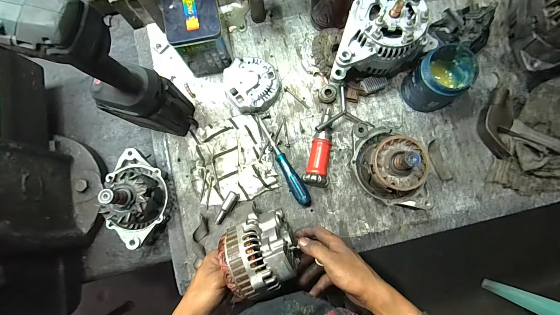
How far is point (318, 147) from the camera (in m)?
0.487
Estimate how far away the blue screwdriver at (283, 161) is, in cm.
51.9
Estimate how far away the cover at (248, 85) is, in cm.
54.3
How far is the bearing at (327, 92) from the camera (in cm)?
54.2
